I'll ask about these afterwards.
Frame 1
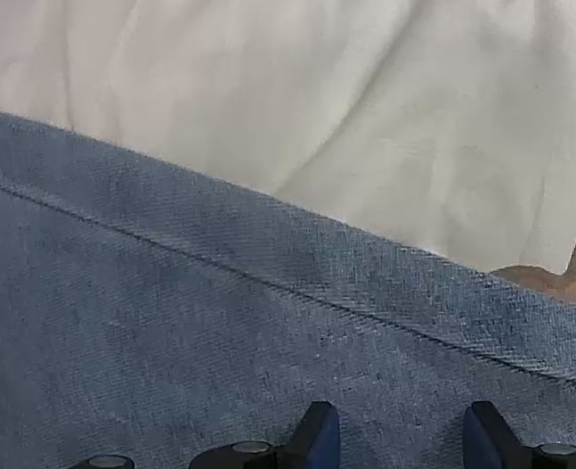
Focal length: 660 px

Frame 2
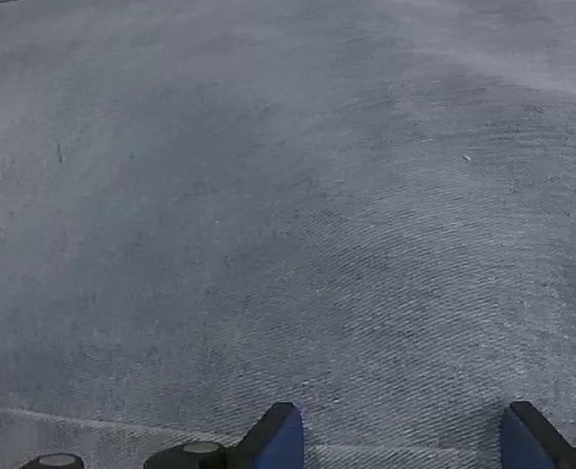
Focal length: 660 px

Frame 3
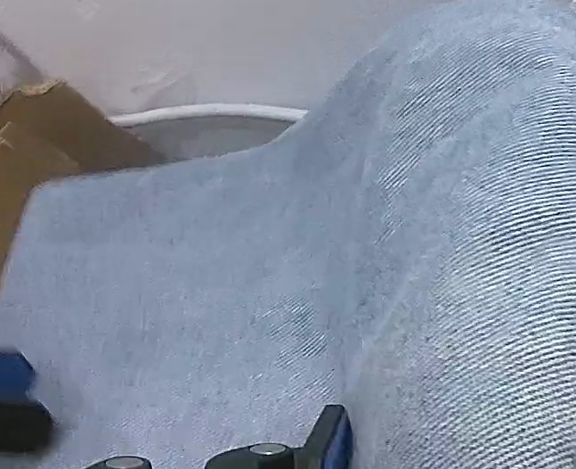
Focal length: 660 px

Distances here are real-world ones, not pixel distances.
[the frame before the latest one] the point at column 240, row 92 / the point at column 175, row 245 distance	6.9 centimeters.
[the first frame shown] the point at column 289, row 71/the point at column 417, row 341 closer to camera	The point at column 417, row 341.
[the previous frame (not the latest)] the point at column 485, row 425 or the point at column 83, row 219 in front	The point at column 485, row 425.
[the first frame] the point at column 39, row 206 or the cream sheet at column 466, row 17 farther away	The point at column 39, row 206.
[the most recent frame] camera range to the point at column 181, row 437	17.1 centimeters.
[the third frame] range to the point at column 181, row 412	17.5 centimeters.
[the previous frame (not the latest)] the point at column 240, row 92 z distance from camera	24.7 centimeters.
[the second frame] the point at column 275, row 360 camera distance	17.5 centimeters.
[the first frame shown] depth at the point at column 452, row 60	17.4 centimeters.
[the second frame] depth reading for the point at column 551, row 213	17.8 centimeters.
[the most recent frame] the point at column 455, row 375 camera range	9.2 centimeters.
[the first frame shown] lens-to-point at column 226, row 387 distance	17.4 centimeters.
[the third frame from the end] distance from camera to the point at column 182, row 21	20.9 centimeters.
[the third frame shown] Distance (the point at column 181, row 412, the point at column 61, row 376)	5.4 centimeters.
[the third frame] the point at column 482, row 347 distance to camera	9.2 centimeters.
